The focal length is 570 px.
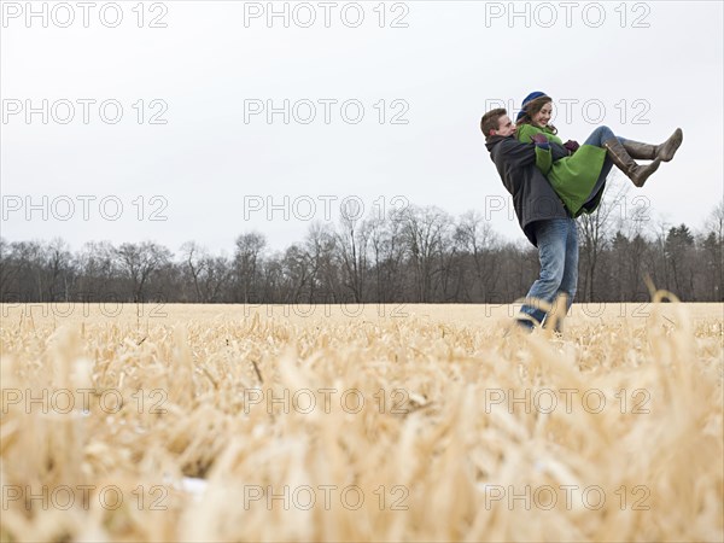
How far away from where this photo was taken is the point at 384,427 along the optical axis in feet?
3.31

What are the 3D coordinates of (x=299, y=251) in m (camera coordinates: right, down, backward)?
(-6.57, -2.10, -60.25)

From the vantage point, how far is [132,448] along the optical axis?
3.16 feet

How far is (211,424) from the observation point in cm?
106

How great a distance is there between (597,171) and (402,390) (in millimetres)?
3184

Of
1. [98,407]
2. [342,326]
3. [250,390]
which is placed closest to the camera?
[98,407]

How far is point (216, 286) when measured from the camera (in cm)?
6050

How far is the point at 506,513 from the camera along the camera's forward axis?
0.64 meters

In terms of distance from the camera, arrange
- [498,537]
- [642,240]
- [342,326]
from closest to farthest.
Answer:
1. [498,537]
2. [342,326]
3. [642,240]

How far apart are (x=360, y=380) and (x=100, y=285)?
60.5 metres

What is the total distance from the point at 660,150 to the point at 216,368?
10.0 feet

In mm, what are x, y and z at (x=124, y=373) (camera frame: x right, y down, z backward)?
(-668, 287, -1606)

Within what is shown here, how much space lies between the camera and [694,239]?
6253 cm

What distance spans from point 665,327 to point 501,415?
2867 millimetres

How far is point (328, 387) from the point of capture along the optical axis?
112cm

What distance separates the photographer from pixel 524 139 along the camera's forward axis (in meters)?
4.35

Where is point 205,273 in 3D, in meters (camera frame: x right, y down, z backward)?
(-17.17, 0.20, -62.66)

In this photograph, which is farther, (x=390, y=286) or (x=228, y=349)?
(x=390, y=286)

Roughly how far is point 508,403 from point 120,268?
65571mm

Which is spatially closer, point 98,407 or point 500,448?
point 500,448

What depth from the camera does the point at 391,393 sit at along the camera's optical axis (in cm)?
128

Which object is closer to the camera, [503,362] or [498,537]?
[498,537]

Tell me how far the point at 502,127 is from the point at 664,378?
149 inches
